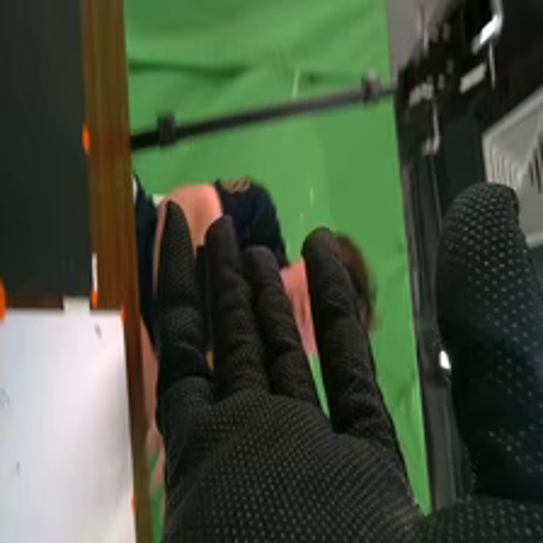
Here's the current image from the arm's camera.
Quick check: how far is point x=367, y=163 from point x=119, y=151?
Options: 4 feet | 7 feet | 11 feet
4 feet
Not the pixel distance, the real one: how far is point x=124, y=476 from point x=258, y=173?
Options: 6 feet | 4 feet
4 feet
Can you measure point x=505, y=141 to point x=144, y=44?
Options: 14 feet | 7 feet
7 feet
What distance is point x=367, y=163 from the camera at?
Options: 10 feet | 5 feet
5 feet
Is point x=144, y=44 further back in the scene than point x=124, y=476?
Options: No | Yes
Yes
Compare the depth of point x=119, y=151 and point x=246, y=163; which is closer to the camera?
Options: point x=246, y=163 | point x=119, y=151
point x=119, y=151
